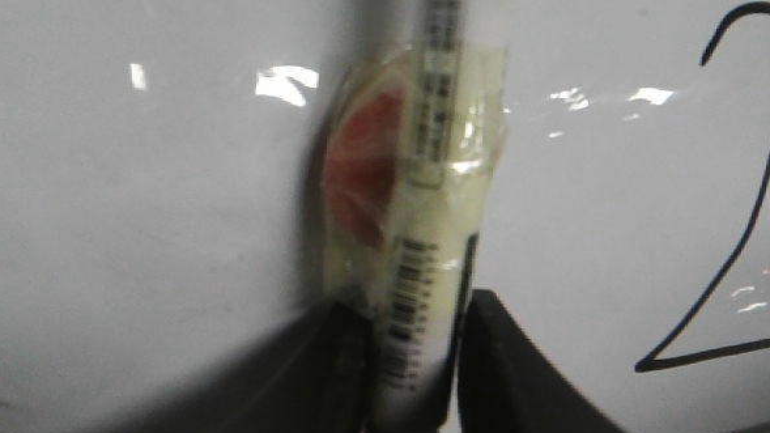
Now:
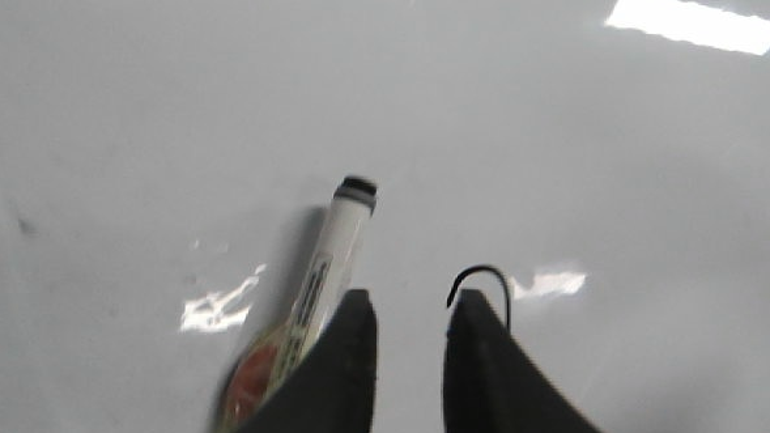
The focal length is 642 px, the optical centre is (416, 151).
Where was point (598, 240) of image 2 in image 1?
out of view
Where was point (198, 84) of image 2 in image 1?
out of view
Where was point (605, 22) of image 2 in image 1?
out of view
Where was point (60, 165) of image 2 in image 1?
out of view
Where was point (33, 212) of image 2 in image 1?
out of view
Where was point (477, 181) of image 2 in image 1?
out of view
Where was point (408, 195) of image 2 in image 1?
out of view
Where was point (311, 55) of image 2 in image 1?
out of view
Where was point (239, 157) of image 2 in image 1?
out of view
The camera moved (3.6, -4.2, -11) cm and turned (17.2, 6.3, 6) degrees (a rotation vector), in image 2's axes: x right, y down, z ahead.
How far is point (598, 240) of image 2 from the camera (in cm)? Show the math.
In image 1: out of view, so can't triangulate
Estimated depth ~ 30.1 cm
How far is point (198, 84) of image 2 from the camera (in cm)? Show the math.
In image 1: out of view, so can't triangulate
Estimated depth ~ 21.2 cm
